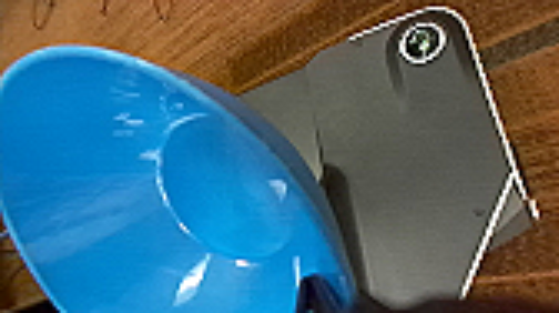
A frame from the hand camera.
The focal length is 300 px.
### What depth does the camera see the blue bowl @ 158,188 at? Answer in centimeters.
approx. 18.3 centimeters

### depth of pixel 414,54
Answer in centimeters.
approx. 41.4 centimeters

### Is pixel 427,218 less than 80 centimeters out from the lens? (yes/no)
yes

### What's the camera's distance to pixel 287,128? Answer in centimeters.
approx. 54.8 centimeters

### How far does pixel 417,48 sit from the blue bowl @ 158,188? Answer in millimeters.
approx. 386 millimeters

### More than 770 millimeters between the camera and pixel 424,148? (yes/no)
no

